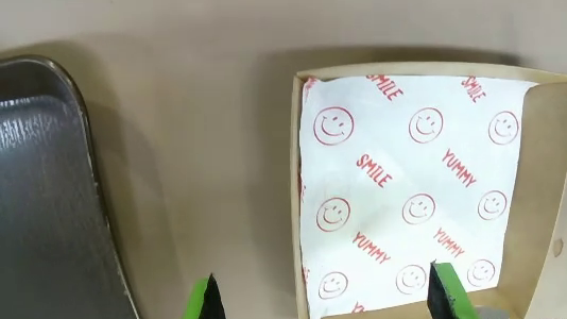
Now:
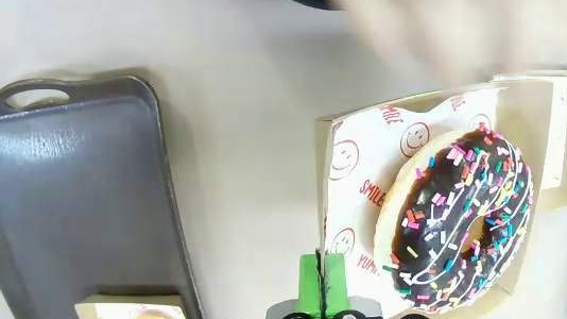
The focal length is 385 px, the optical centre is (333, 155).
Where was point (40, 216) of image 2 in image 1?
out of view
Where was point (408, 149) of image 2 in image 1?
moved
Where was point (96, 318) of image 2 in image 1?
out of view
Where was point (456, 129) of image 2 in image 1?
moved
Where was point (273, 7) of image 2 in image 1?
out of view
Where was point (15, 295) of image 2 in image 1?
out of view
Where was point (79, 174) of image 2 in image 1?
out of view
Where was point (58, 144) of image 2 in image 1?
out of view
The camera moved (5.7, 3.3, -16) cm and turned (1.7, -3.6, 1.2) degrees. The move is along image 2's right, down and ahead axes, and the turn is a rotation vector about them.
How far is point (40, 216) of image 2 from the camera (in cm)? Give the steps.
Match in image 1: out of view, so can't triangulate
Depth by eye ≈ 33.0 cm
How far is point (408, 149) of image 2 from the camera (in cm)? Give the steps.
Match in image 1: it moved, so can't triangulate
Depth by eye ≈ 15.9 cm
